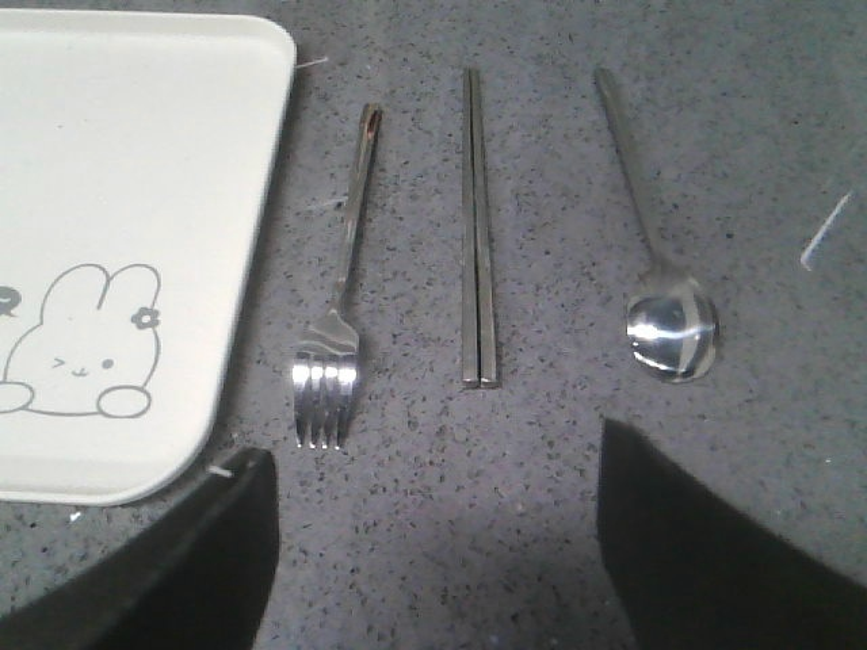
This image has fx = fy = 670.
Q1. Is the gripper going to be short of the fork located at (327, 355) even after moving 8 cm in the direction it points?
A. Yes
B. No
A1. A. Yes

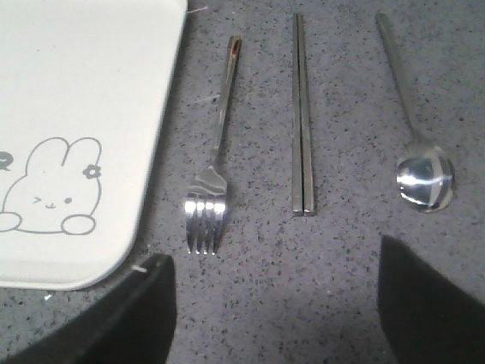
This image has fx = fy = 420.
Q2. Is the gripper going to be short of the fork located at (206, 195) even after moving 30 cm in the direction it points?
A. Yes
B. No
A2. B. No

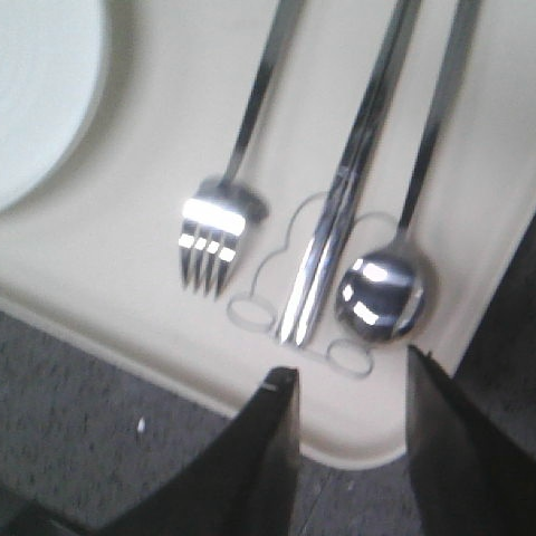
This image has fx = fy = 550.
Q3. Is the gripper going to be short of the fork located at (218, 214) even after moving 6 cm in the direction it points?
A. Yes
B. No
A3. A. Yes

